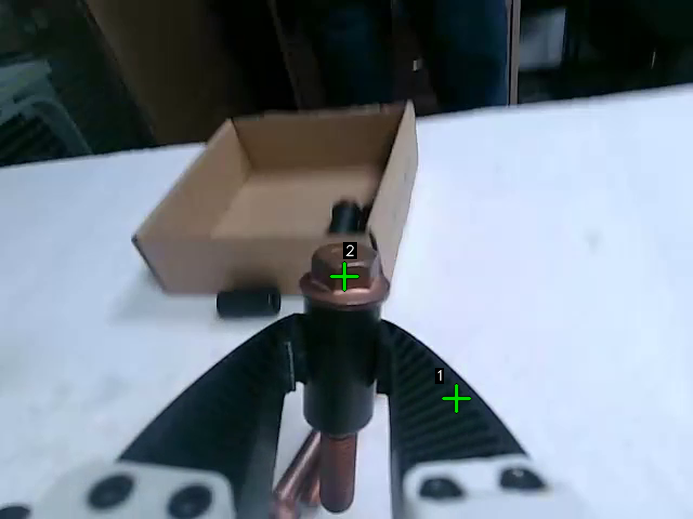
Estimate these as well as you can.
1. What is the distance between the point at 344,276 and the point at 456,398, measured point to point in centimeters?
3.9 cm
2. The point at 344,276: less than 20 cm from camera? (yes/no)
yes
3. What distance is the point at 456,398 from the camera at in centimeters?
10.2 cm
